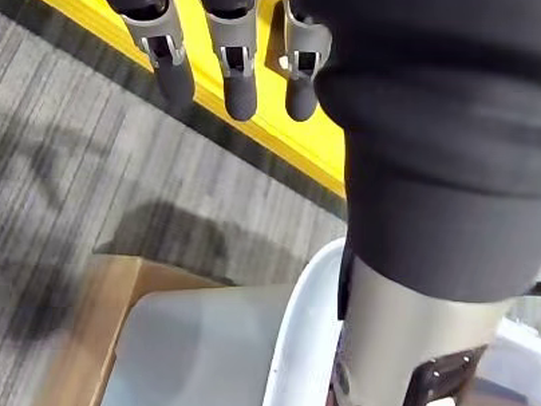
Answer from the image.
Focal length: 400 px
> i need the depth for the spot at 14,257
about 54.7 centimetres
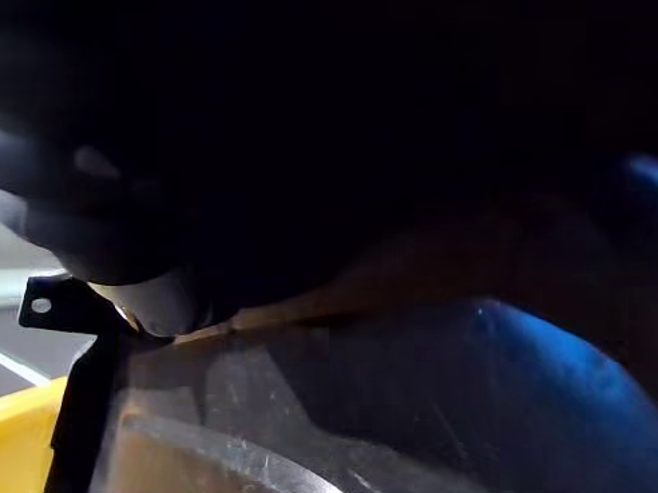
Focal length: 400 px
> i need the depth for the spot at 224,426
about 8.4 centimetres
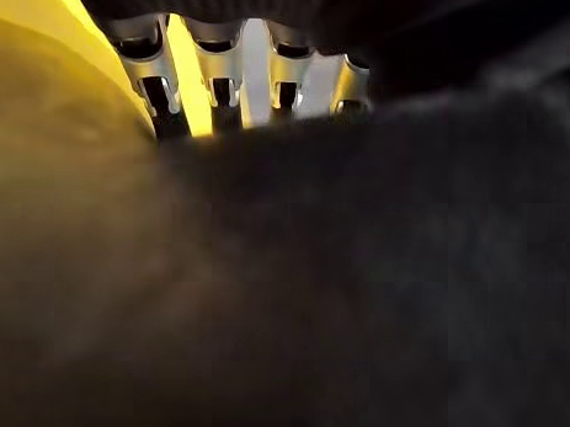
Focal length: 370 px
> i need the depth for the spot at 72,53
about 12.8 centimetres
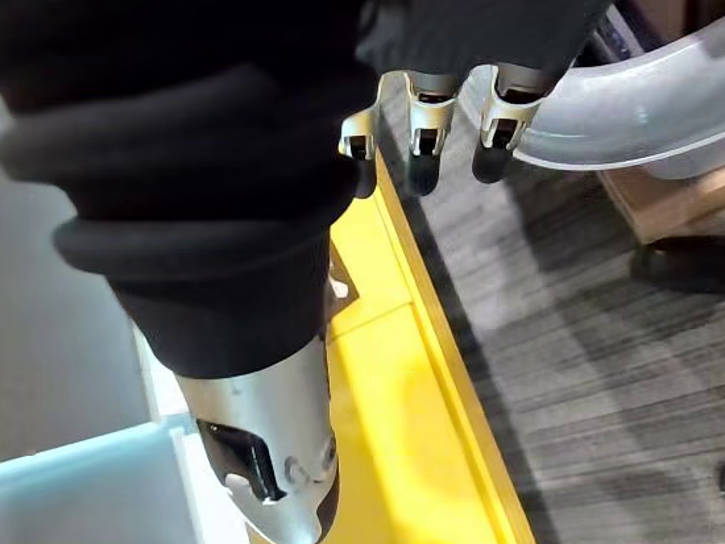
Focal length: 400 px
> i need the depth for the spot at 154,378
about 97.9 centimetres
